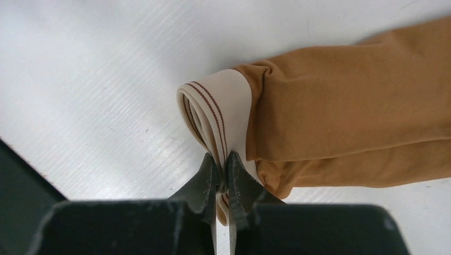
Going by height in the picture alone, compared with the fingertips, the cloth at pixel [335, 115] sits higher.
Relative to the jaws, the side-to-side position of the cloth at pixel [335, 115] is 0.072m to the right.
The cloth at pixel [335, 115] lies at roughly 0.149m from the camera.
